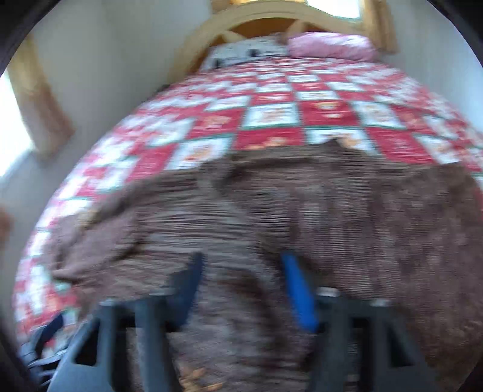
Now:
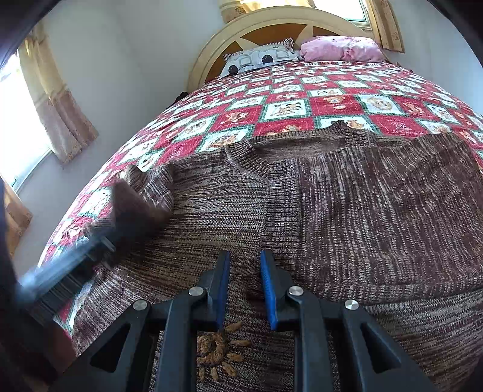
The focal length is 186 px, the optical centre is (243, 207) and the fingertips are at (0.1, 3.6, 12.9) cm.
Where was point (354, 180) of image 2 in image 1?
[354, 225]
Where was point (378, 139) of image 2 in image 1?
[377, 165]
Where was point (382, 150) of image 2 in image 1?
[383, 182]
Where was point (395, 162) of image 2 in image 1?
[398, 198]
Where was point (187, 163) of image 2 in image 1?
[154, 184]
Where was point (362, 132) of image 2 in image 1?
[359, 155]
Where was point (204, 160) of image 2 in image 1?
[174, 181]
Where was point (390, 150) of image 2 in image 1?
[392, 183]
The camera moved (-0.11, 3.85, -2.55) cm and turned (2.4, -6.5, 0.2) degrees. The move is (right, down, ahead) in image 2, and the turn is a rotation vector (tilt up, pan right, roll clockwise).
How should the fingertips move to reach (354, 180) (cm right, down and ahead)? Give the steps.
Match in image 1: (354, 225)
Lens distortion: too large to triangulate
Depth ≈ 12.7 cm
Right of the camera ≈ 8.8 cm
Down from the camera ≈ -2.2 cm
Offset = (right, down, depth) - fingertips = (8.8, -2.2, 12.7) - (0.1, 3.6, 12.9) = (8.7, -5.8, -0.2) cm
Between the fingers? no
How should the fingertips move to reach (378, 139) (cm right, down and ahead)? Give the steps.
Match in image 1: (377, 165)
Lens distortion: too large to triangulate
Depth ≈ 15.1 cm
Right of the camera ≈ 14.5 cm
Down from the camera ≈ -7.4 cm
Offset = (right, down, depth) - fingertips = (14.5, -7.4, 15.1) - (0.1, 3.6, 12.9) = (14.4, -11.0, 2.2) cm
Between the fingers? no
